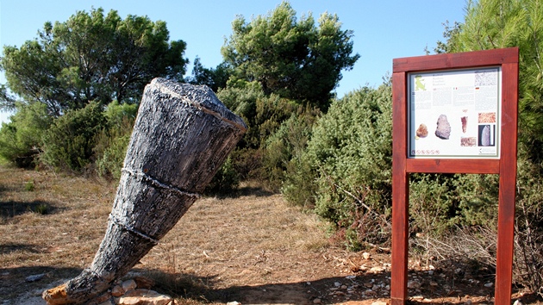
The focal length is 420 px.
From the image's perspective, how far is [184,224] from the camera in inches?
276

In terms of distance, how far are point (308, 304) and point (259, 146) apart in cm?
884

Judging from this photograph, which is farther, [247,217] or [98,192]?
[98,192]

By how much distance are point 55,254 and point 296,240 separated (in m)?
3.02

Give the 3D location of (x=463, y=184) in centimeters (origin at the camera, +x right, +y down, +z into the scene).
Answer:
(215, 36, 473)

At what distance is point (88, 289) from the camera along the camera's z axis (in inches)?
133

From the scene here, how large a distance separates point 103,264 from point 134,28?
18555 mm

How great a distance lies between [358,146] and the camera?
5.50 meters

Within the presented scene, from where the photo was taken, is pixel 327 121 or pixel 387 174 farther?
pixel 327 121

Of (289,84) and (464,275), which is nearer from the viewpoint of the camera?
(464,275)

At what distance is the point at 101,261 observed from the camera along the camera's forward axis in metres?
3.45

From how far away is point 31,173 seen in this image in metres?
13.1

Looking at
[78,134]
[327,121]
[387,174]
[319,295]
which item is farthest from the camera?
[78,134]

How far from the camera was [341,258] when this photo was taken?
4922mm

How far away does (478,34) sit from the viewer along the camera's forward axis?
383 centimetres

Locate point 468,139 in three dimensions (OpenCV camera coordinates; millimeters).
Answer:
(1470, -100, 3150)

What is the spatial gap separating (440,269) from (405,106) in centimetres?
204

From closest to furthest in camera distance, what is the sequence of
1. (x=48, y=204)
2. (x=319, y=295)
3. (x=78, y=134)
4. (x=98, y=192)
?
(x=319, y=295), (x=48, y=204), (x=98, y=192), (x=78, y=134)

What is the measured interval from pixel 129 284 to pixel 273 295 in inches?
50.2

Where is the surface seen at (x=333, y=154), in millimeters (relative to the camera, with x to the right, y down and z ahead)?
(903, 32, 6188)

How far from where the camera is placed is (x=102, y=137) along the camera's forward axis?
1236cm

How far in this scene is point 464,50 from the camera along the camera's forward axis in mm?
4066

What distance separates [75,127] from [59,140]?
717 mm
